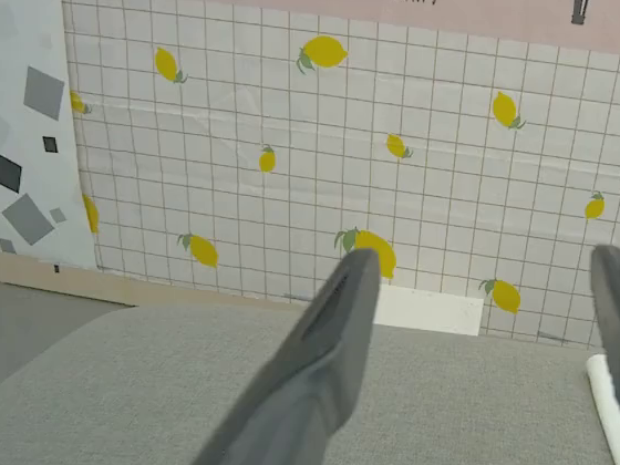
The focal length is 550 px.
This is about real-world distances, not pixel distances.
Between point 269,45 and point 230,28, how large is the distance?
0.237ft

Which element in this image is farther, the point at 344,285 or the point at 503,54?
the point at 503,54

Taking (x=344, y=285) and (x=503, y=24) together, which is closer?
(x=344, y=285)

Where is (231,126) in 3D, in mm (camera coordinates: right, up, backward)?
(-137, 195, -1075)

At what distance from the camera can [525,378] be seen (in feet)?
1.445

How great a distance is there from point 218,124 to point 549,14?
621 millimetres

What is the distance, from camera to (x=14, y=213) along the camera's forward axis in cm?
133.0

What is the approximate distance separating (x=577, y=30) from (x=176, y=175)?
78.8 centimetres

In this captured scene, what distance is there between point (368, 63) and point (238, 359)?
2.008 feet

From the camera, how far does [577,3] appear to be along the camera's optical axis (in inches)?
30.59

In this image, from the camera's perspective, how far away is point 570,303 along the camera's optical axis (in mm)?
954

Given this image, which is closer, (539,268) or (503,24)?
(503,24)

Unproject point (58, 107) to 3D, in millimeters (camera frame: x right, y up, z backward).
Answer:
(-461, 237, -1182)

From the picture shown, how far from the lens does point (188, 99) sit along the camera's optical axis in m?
1.083

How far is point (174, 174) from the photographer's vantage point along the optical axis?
1.159m

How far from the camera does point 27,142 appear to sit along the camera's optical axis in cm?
124.1

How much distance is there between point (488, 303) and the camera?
1017mm
